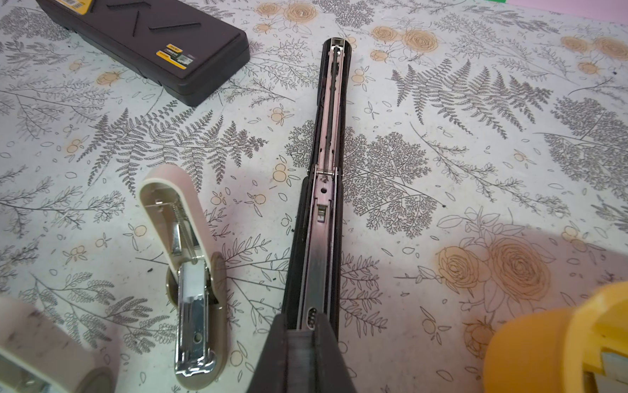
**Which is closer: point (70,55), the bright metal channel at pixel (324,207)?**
the bright metal channel at pixel (324,207)

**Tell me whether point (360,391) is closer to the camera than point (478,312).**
yes

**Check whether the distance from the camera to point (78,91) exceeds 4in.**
yes

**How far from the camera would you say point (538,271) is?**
6.7in

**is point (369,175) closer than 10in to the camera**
yes

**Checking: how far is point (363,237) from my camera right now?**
6.8in

